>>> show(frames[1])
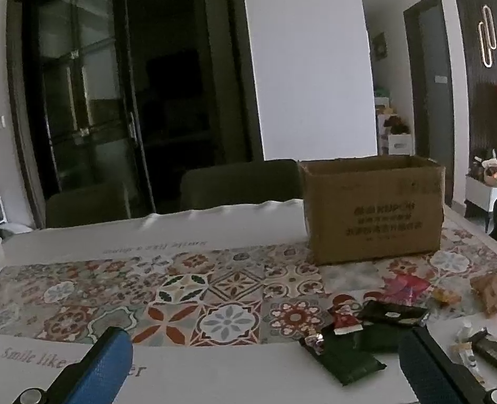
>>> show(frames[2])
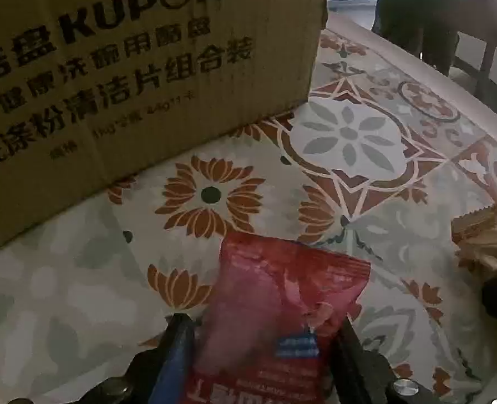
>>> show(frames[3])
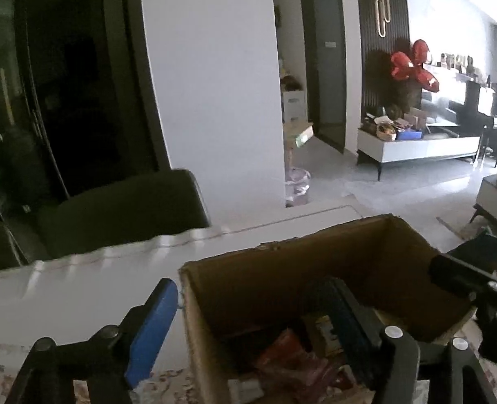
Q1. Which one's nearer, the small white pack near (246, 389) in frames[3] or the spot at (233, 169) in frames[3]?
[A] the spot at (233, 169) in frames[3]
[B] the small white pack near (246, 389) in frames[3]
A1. [B] the small white pack near (246, 389) in frames[3]

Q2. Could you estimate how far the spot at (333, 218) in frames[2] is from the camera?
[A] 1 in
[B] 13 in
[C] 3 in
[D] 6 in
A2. [D] 6 in

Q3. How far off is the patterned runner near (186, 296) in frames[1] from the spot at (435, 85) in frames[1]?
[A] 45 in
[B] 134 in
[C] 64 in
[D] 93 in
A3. [B] 134 in

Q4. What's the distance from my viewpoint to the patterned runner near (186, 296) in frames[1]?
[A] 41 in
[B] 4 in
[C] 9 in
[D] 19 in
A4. [D] 19 in

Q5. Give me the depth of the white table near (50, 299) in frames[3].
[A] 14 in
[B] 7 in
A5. [A] 14 in

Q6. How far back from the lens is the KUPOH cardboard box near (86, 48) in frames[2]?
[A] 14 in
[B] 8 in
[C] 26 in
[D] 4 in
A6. [D] 4 in

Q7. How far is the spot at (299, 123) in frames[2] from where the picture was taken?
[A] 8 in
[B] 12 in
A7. [A] 8 in

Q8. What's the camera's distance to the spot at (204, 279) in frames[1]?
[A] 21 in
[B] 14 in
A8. [A] 21 in

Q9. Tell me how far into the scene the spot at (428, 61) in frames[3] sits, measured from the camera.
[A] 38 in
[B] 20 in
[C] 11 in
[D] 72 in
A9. [D] 72 in

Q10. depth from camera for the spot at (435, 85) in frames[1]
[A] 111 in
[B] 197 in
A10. [A] 111 in

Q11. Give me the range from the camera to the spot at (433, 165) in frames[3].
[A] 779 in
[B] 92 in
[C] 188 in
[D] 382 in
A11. [B] 92 in

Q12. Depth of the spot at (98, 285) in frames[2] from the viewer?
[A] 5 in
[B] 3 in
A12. [A] 5 in

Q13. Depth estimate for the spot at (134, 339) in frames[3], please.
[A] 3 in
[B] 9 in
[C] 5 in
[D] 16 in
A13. [A] 3 in

